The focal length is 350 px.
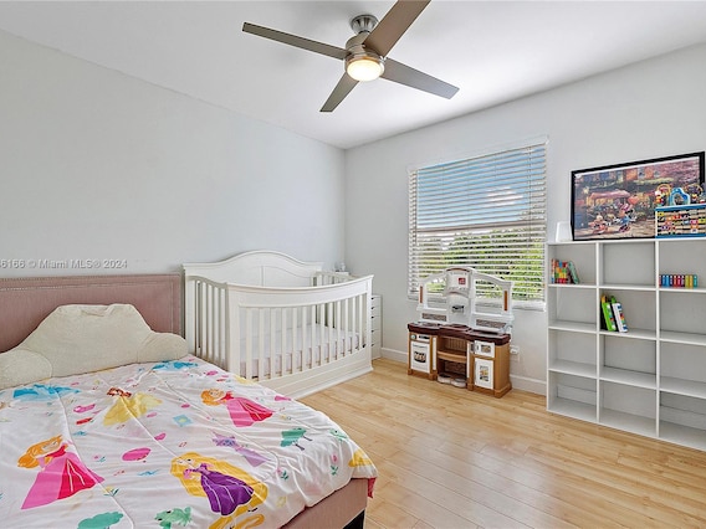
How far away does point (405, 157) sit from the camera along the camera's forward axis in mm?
3781

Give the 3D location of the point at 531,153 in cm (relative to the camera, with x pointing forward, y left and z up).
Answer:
(290, -150, 93)

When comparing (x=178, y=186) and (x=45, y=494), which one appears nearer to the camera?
(x=45, y=494)

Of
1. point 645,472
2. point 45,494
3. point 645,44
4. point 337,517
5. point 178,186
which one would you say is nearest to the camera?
point 45,494

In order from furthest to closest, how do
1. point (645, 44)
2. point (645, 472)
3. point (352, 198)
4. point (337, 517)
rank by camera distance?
point (352, 198), point (645, 44), point (645, 472), point (337, 517)

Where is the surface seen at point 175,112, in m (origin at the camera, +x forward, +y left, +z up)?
(2.89, 1.43, 1.23)

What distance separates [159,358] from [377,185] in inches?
108

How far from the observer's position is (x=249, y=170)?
134 inches

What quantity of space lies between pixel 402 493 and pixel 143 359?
1.78m

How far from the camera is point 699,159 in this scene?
2.14m

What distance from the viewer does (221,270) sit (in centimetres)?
313

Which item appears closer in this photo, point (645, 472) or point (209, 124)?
point (645, 472)

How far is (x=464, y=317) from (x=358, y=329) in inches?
40.3

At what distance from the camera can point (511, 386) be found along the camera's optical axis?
2981 mm

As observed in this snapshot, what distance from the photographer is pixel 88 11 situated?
1992 mm

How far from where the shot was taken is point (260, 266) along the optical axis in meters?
3.44

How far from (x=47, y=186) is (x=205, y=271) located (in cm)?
114

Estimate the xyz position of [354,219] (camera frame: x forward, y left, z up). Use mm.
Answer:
(4287, -28, 552)

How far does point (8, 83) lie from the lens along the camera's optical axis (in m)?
2.20

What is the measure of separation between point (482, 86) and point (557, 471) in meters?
2.65

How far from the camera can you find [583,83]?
2.61m

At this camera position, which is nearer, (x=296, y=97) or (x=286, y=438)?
(x=286, y=438)

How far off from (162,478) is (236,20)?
2251 mm
